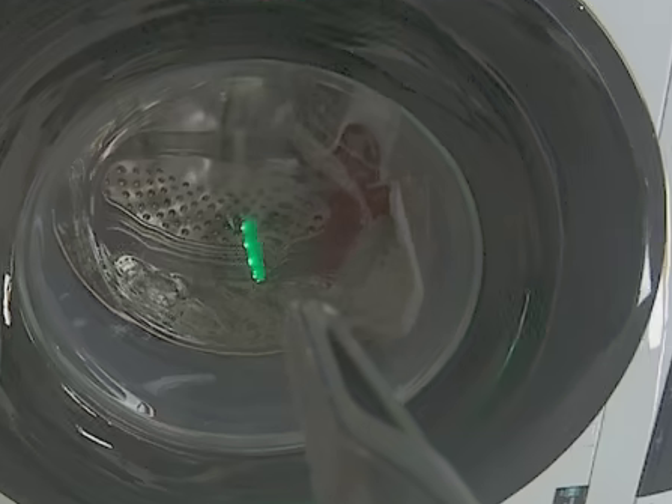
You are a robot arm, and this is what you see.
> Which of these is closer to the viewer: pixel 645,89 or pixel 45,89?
pixel 45,89
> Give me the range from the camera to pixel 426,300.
21.0 inches
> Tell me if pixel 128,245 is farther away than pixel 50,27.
yes
